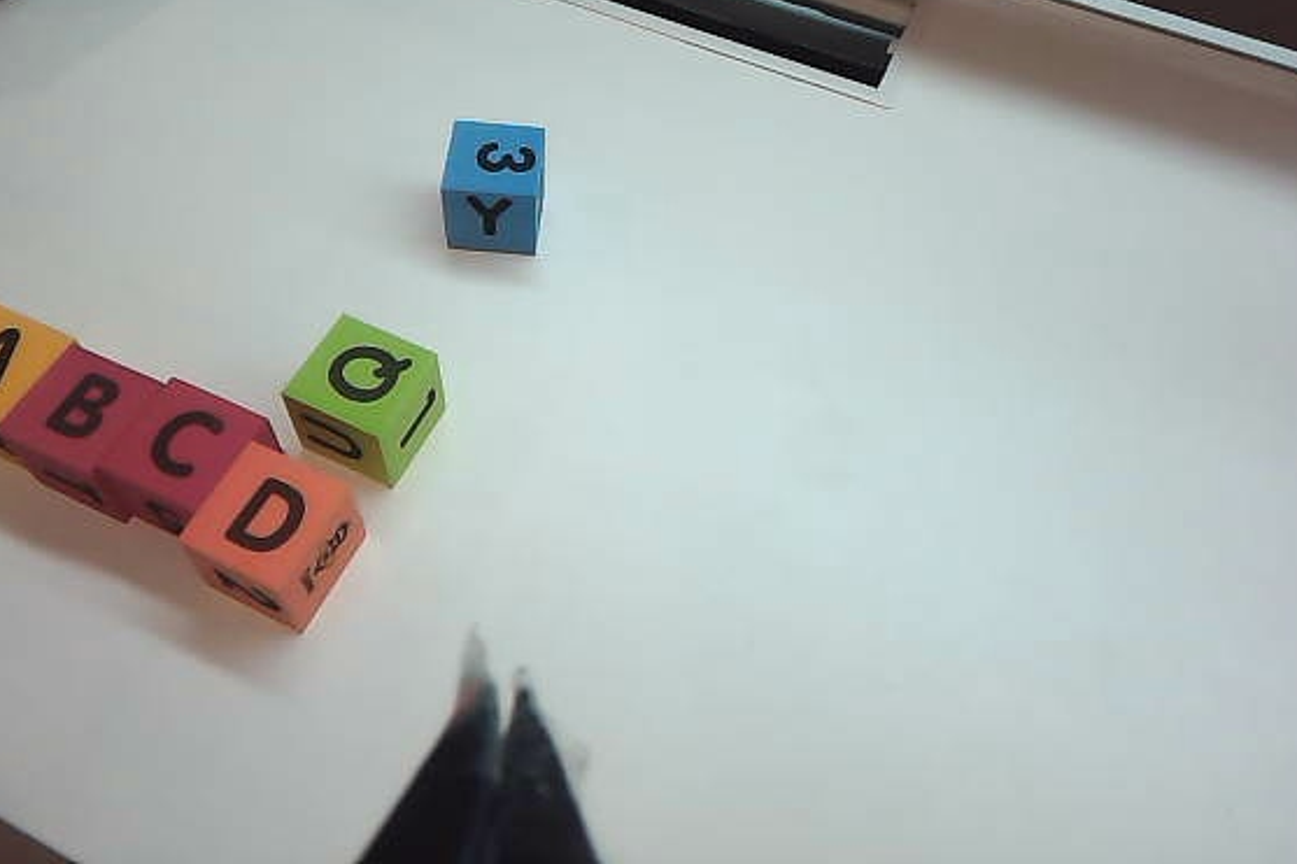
- gripper aperture needed for the green block at (366, 399)?
(1) 6.7 centimeters (2) 4.2 centimeters
- 1
- What's nearer the camera in this picture, the blue block at (497, 159) or the green block at (366, 399)?
(1) the green block (2) the blue block
- 1
- Hey, how wide's the blue block at (497, 159)?
(1) 8.0 centimeters (2) 3.4 centimeters (3) 5.2 centimeters
- 3
